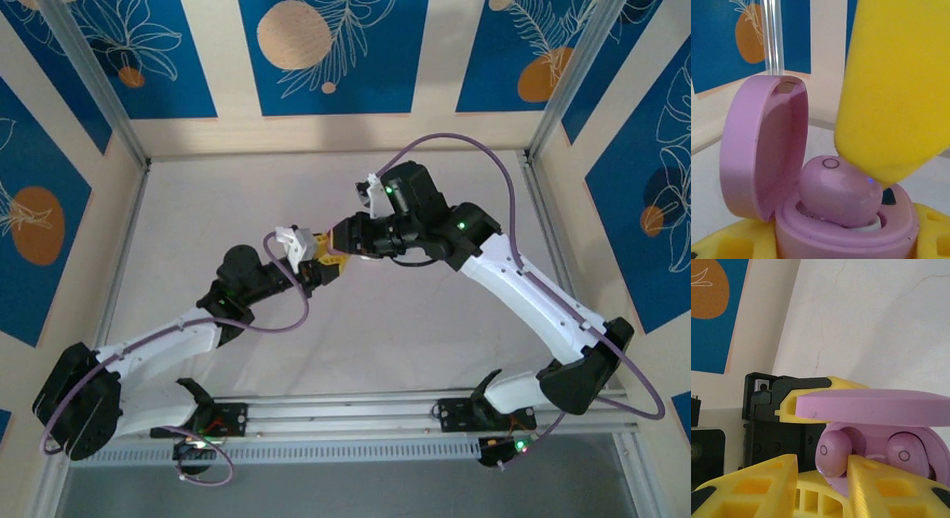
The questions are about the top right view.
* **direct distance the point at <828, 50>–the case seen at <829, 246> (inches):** 29
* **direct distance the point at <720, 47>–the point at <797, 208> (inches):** 27
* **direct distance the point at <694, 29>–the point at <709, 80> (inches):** 5
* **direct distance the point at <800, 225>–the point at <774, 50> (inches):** 32
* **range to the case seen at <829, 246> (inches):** 2
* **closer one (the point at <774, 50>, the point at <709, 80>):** point at <709, 80>
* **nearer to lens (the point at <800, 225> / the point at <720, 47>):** point at <800, 225>
